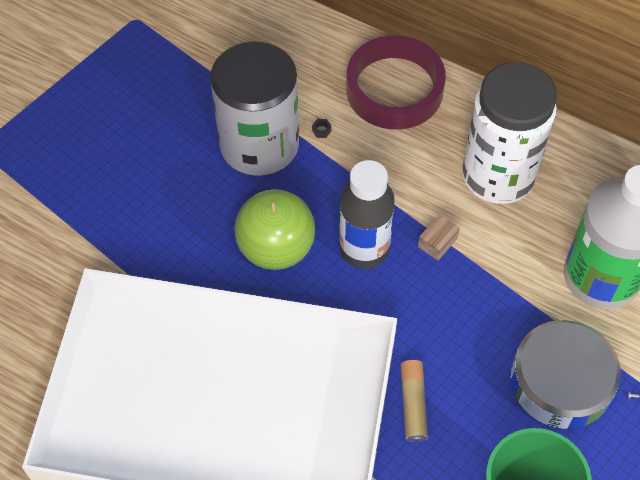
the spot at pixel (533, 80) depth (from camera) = 959 mm
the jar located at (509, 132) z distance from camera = 954 mm
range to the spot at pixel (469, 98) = 1109 mm
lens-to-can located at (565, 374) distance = 931 mm
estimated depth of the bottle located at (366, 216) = 944 mm
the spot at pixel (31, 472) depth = 898 mm
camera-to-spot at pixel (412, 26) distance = 1590 mm
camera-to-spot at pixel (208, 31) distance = 1150 mm
